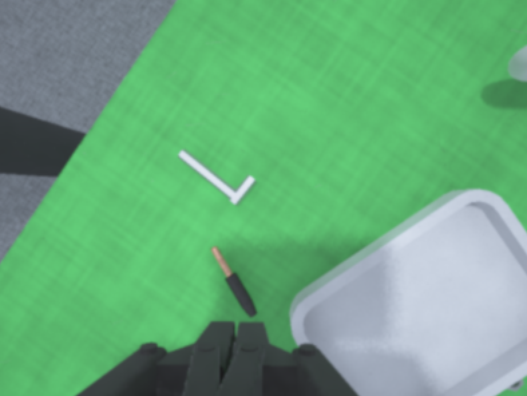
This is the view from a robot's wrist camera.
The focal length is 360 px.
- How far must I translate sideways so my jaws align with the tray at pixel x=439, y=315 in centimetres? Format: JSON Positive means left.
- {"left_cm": -10.2}
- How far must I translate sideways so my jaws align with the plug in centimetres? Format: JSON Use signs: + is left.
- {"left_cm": 0.6}
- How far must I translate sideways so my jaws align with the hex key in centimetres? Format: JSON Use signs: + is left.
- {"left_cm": 1.6}
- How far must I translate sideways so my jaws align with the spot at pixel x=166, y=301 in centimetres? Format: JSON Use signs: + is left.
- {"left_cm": 4.6}
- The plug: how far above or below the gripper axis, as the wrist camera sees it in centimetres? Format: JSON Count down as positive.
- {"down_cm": -0.5}
